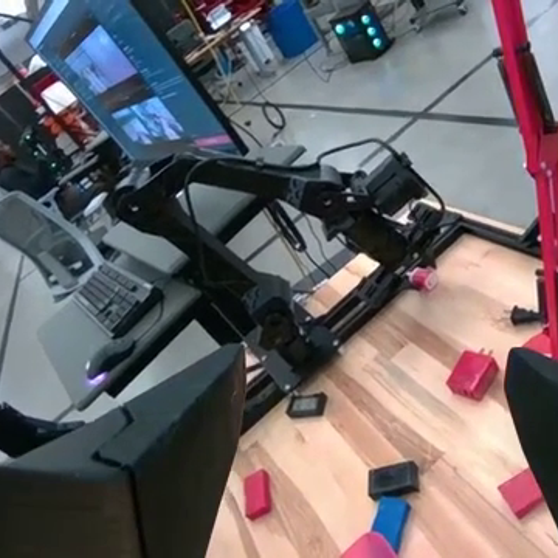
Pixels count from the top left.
Q1. After rotating the picture half a turn, is the monitor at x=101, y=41 on the left or right of the blue block at x=394, y=509?
A1. Right.

Q2. If the photo is revealed on screen with an upward wipe, which of the monitor or the red plug block at x=476, y=369 shows up first?
A2. The red plug block.

Q3. From the camera's view, which side of the red plug block at x=476, y=369 should I push, right or left, to slide it toward the monitor?
A3. Right.

Q4. Which of the monitor or the red plug block at x=476, y=369 would a wiper moving upward from the image's bottom border reach sooner?
A4. The red plug block.

